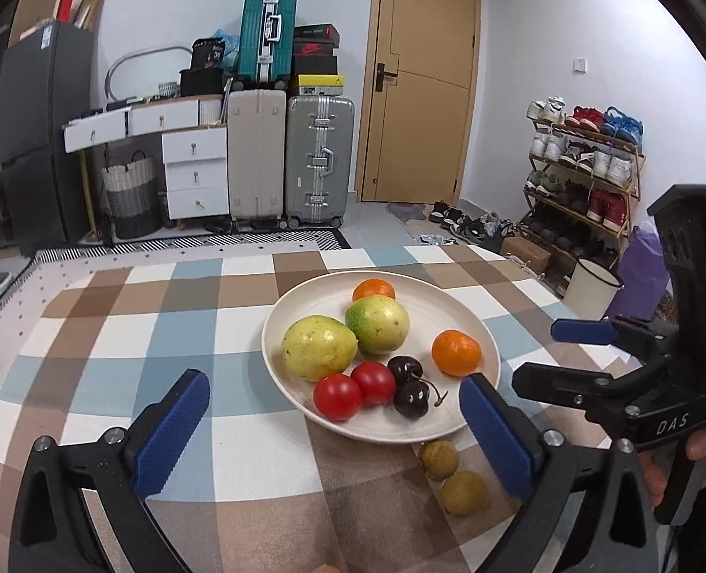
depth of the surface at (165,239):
1666 millimetres
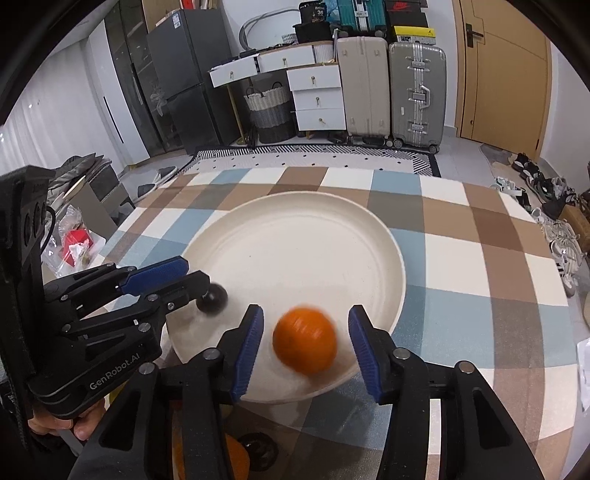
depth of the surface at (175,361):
176 millimetres
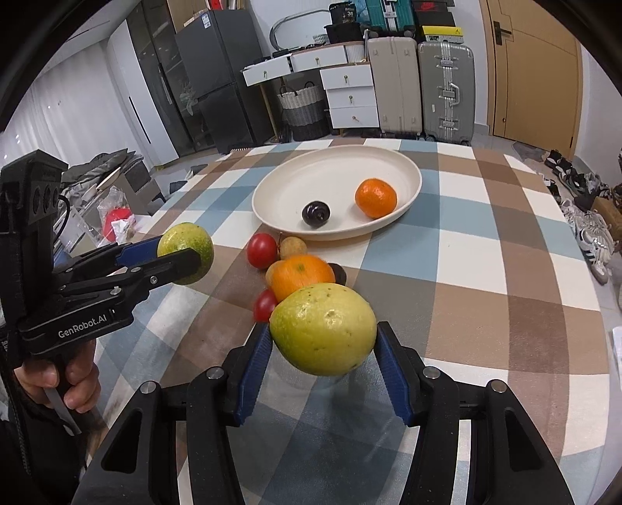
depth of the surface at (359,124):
1689 millimetres
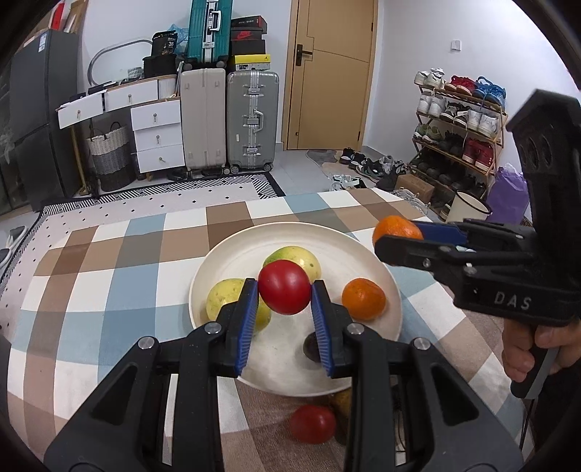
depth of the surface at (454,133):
1338 millimetres
